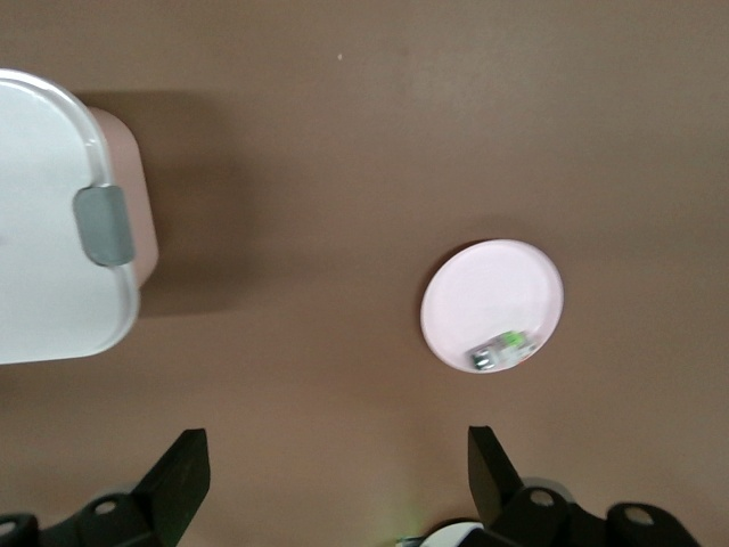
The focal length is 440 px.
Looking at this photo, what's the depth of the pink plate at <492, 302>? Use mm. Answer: The depth is 579 mm.
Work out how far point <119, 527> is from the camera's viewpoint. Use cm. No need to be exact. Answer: 10 cm or so.
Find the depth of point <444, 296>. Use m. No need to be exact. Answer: Depth: 0.57 m.
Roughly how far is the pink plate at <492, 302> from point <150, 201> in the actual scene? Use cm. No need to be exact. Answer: My estimate is 44 cm.
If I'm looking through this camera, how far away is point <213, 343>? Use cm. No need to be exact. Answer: The camera is 57 cm from point <213, 343>.
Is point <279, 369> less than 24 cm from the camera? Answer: no
